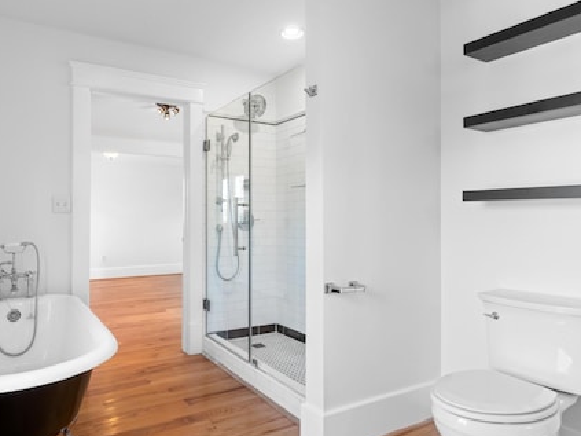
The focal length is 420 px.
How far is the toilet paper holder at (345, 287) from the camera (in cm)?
203.3
